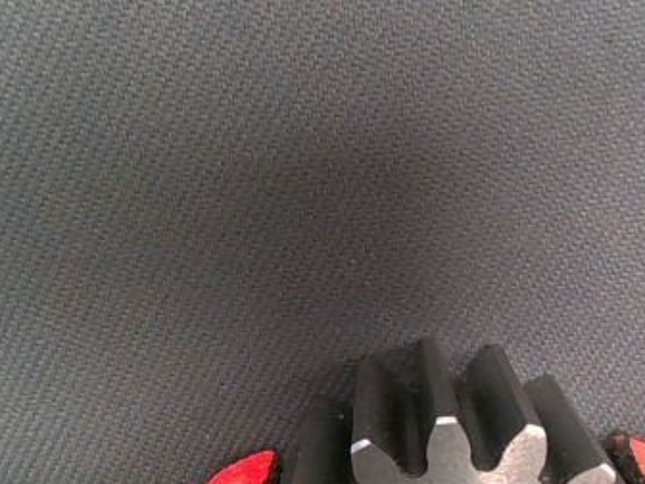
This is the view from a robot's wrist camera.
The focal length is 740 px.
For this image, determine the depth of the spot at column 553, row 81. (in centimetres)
Close to 8.3 centimetres.
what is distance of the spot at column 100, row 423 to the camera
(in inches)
3.7 inches from the camera.
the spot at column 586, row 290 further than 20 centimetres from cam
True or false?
False.
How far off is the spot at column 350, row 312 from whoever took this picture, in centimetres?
Somewhere near 9.0 centimetres.
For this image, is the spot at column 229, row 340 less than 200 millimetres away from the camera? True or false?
True.
